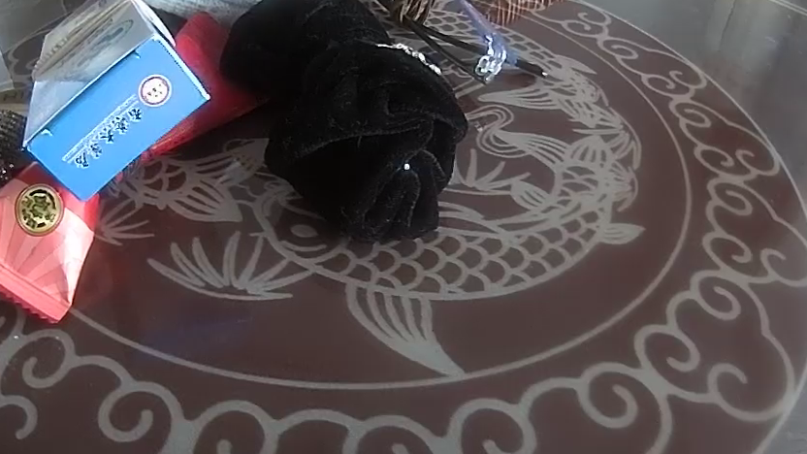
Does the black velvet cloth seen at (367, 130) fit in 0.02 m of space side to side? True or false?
false
